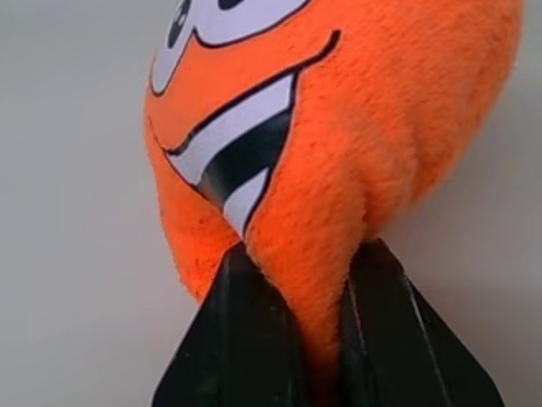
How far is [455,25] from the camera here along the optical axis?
0.267 feet

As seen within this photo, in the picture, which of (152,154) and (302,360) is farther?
(152,154)

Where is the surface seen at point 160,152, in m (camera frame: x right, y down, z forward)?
(-0.017, -0.008, 0.100)

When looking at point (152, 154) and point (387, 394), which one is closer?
point (387, 394)

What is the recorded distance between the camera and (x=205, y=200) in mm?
95

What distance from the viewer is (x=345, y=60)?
0.077 metres

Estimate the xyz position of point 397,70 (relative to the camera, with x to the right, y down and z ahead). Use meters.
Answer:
(0.015, -0.016, 0.078)

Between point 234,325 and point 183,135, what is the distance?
0.028m

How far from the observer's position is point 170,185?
10.1 cm

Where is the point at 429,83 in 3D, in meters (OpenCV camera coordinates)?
(0.019, -0.015, 0.080)

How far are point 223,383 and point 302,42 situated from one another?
41 mm

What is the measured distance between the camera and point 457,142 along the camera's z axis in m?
0.087

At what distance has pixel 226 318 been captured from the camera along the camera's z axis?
0.073 metres

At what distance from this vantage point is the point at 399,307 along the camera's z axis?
2.94 inches

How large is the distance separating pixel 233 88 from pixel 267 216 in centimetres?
1.8

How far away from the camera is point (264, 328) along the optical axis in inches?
2.81

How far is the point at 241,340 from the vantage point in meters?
0.070

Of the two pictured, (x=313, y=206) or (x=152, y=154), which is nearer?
(x=313, y=206)

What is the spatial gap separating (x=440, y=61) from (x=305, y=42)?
0.056 feet
